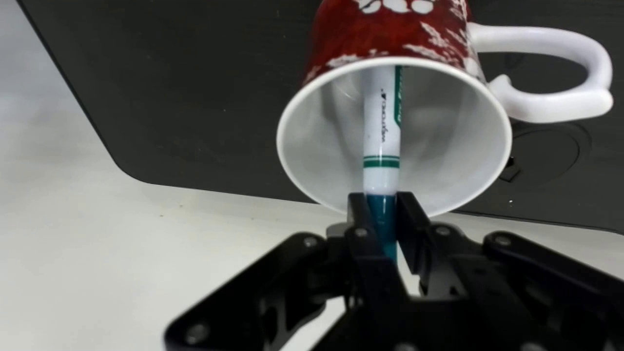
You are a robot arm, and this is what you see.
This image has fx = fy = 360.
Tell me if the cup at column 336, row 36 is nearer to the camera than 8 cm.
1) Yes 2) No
2) No
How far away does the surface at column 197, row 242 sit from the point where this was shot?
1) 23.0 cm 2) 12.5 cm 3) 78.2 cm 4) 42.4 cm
4) 42.4 cm
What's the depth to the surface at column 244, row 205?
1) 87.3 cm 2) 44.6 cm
2) 44.6 cm
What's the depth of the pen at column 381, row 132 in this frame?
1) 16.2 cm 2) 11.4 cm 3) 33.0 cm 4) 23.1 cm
1) 16.2 cm
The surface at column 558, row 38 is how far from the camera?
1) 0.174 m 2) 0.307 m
1) 0.174 m
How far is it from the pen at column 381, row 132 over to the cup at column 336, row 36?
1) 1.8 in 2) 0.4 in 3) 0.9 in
1) 1.8 in
